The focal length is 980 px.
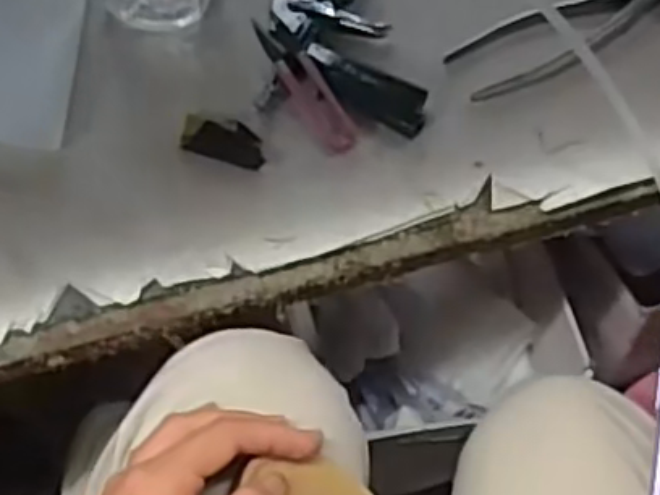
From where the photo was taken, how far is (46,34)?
60.5 centimetres

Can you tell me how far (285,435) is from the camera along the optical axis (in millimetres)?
431

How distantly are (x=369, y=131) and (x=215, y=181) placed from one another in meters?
0.096

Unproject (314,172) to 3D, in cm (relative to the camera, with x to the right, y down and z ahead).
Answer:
(-0.9, -4.4, 57.1)

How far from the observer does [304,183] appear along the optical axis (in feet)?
1.862

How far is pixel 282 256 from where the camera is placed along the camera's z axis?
54.6cm

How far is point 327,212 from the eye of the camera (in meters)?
0.559

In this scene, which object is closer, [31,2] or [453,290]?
[31,2]

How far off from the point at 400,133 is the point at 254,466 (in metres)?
0.236

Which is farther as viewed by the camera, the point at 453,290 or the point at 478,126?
the point at 453,290

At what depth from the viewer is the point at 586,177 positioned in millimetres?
570

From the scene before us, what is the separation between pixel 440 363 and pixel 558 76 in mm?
331

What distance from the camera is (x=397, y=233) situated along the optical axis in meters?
0.556

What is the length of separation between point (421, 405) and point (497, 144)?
0.320 meters

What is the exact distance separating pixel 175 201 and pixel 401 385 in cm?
35.9

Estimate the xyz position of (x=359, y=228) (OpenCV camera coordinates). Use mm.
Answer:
(17, -10, 554)

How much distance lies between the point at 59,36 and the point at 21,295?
6.67 inches

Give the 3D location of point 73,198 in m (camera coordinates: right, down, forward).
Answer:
(-0.148, -0.028, 0.565)

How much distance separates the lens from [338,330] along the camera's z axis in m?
0.809

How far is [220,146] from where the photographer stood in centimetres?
57.6
